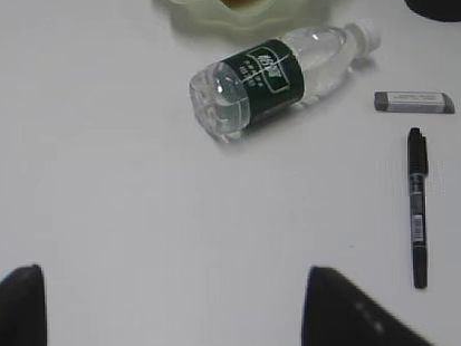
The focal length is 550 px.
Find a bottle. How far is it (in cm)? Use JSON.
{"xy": [297, 69], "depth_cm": 44.2}
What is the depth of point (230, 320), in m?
0.360
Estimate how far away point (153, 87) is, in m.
0.513
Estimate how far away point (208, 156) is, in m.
0.452
